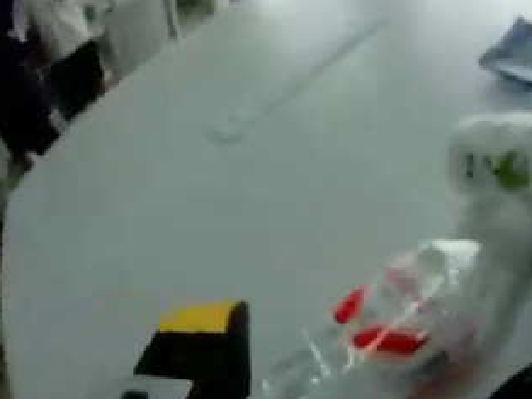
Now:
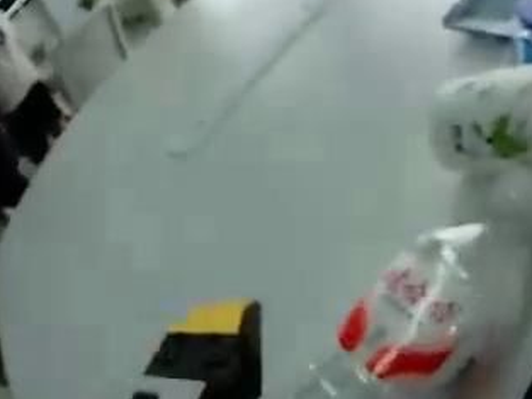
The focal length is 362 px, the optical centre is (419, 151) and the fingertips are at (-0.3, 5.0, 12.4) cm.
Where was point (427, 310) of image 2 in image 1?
[416, 303]
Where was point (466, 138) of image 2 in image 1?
[476, 167]
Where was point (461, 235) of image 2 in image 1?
[456, 248]
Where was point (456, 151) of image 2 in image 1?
[466, 177]
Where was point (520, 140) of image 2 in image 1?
[522, 175]
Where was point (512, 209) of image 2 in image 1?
[504, 235]
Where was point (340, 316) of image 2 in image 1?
[339, 297]
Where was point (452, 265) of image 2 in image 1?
[444, 271]
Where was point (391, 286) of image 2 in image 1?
[388, 277]
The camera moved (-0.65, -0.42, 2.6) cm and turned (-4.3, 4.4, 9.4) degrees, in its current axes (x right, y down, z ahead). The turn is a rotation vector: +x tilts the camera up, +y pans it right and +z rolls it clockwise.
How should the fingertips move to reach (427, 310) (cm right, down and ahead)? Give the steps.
Same point in image 1: (416, 303)
Lens distortion: large, but it has little effect on this depth
Without the rotation = (416, 303) rotated by (4.3, -4.4, -9.4) degrees = (411, 273)
Shift in y = 273 - 310 = -37 px
Pixels from centre = 273 - 151 = 122 px
Depth = (focal length × move down - pixels from centre × move ahead) / shift = (362 × (-0.42) - 122 × 2.6) / (-37) = (-152.04 - 317.2) / (-37) = -469.24 / (-37) = 12.7 cm
Right of the camera ≈ 0.3 cm
Down from the camera ≈ 6.0 cm
From the fingertips = (right, down, depth) - fingertips = (0.3, 6.0, 12.7) - (-0.3, 5.0, 12.4) = (0.6, 1.0, 0.3) cm
Between the fingers? yes
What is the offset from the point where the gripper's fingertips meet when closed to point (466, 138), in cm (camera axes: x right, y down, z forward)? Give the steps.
Same point in image 1: (476, 167)
Lens distortion: small
Without the rotation = (476, 167) rotated by (4.3, -4.4, -9.4) degrees = (448, 133)
Shift in x = 448 - 466 = -18 px
Pixels from centre = 448 - 419 = 29 px
Depth = (focal length × move right - pixels from centre × move ahead) / shift = (362 × (-0.65) - 29 × 2.6) / (-18) = (-235.3 - 75.4) / (-18) = -310.7 / (-18) = 17.3 cm
Right of the camera = (x - centre x) × depth / focal length = (466 - 419) × 17.3 / 362 = 2.2 cm
Down from the camera = (y - centre y) × depth / focal length = (138 - 151) × 17.3 / 362 = -0.6 cm
From the fingertips = (right, down, depth) - fingertips = (2.2, -0.6, 17.3) - (-0.3, 5.0, 12.4) = (2.5, -5.6, 4.9) cm
Between the fingers? no
